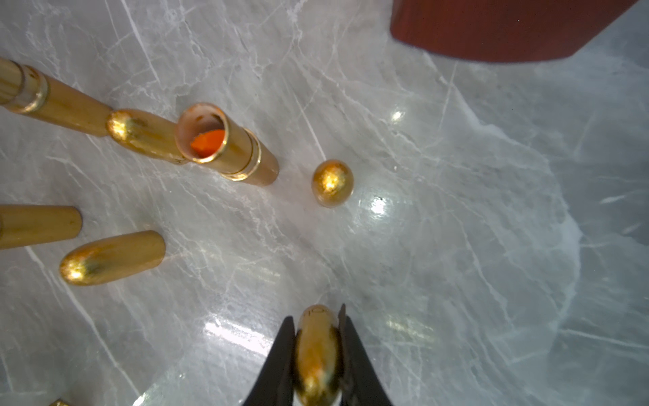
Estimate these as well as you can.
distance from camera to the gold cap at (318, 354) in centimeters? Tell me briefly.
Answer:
Roughly 7.3 cm.
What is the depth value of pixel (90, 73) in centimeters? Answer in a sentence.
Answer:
It's 13.2 cm away.
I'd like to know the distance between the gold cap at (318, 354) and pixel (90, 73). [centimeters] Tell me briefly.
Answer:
18.5 cm or so.
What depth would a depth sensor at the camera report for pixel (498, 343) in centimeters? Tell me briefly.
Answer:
About 11.3 cm from the camera.
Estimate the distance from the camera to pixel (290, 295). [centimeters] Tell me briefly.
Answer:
Roughly 12.0 cm.
